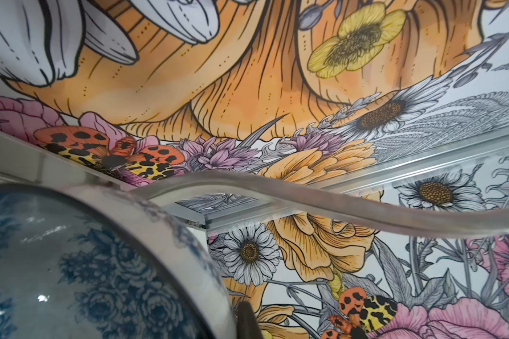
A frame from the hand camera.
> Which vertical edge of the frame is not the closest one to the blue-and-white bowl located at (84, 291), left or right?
right
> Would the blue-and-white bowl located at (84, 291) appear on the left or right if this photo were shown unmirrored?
left
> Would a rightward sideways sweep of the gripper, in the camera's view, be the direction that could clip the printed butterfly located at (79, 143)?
no
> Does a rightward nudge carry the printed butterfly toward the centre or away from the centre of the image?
toward the centre
